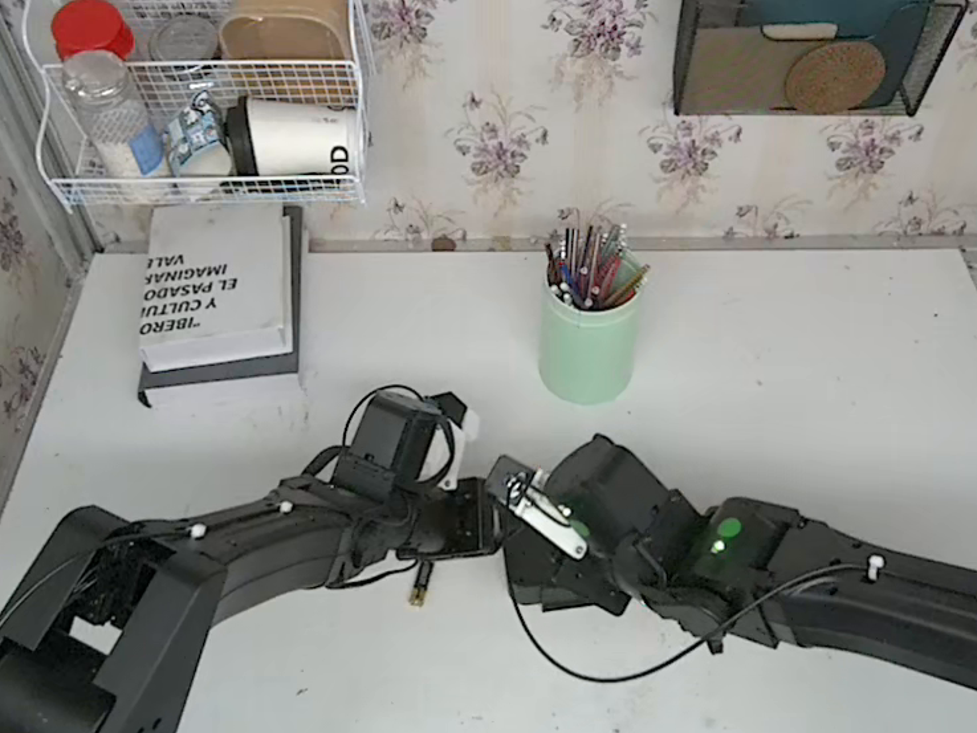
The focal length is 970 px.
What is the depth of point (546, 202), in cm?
122.8
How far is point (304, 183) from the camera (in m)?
0.965
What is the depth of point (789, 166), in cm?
120.2
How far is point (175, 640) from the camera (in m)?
0.473
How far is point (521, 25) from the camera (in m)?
1.052
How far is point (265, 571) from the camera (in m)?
0.578
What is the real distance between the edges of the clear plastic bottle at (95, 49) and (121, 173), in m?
0.117
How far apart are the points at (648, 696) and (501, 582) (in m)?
0.168
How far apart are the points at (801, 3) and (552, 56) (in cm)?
27.7
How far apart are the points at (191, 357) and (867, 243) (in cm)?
85.6
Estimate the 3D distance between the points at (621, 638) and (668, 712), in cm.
7.7
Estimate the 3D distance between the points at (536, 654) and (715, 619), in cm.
12.4
